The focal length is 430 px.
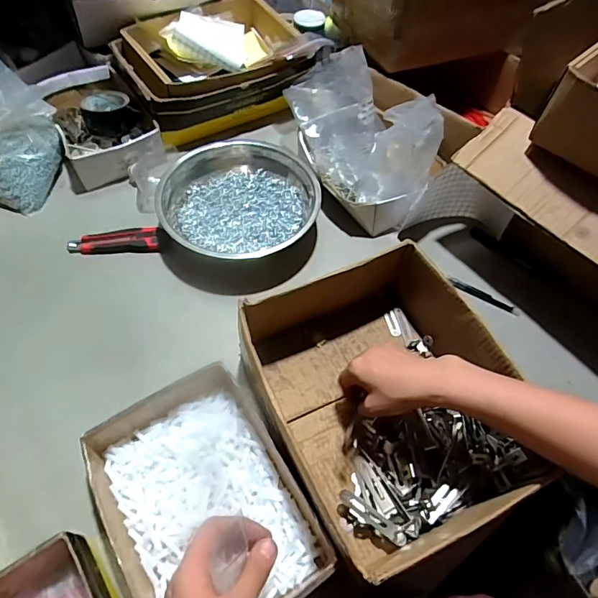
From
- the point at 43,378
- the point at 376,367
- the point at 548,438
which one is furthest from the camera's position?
the point at 43,378

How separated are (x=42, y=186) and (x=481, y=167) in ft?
2.270

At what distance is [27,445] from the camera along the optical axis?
1.752 ft

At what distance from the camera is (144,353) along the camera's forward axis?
2.080 feet

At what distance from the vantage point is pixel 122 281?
2.210ft

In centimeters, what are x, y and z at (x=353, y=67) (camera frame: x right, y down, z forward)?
(8.5, -36.4, 68.0)

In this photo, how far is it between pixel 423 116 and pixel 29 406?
67.8 cm

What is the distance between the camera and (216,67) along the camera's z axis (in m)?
0.781

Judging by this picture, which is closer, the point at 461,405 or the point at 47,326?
the point at 461,405

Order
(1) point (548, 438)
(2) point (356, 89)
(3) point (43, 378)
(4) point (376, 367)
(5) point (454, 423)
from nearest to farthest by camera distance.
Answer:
(1) point (548, 438)
(4) point (376, 367)
(5) point (454, 423)
(3) point (43, 378)
(2) point (356, 89)

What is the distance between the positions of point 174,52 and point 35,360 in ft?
1.835

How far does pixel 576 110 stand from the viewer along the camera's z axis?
0.502 meters

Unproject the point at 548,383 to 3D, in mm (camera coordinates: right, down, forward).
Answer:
(355, 120, 615)

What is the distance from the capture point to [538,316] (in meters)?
0.706

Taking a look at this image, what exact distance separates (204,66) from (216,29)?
0.340 ft

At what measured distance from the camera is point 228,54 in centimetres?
78.1

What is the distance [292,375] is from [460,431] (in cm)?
21.8

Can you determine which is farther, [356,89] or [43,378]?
[356,89]

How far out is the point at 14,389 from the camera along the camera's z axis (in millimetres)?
586

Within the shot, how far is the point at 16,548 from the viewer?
0.460 m

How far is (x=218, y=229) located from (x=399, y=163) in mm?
315

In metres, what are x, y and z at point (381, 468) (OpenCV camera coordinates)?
(0.097, 0.199, 0.508)

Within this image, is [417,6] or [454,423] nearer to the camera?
[454,423]
